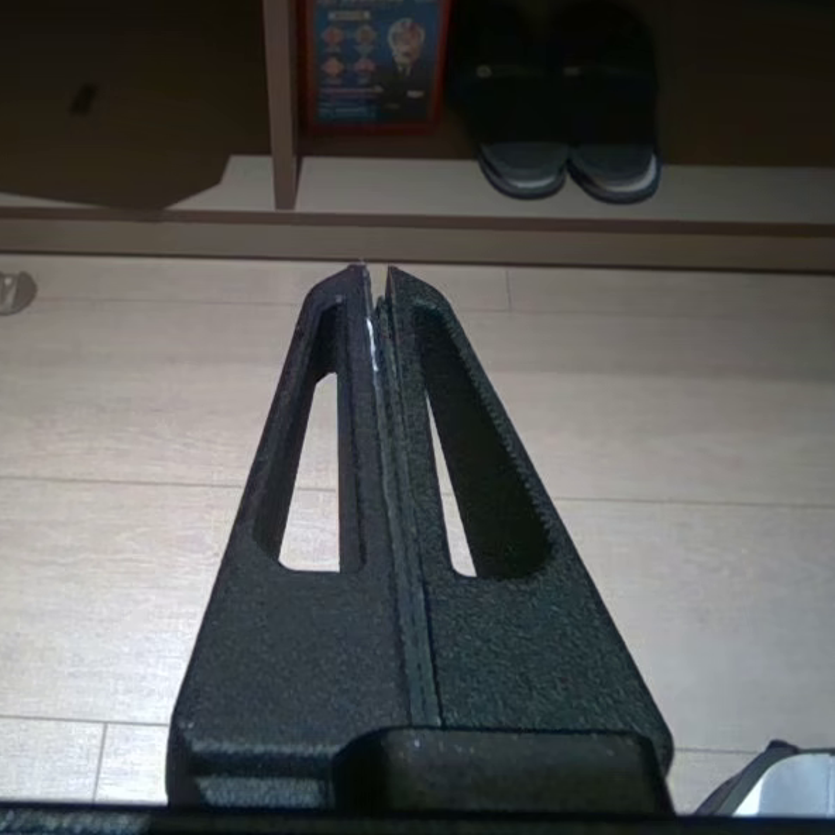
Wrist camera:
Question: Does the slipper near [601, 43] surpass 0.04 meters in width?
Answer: Yes.

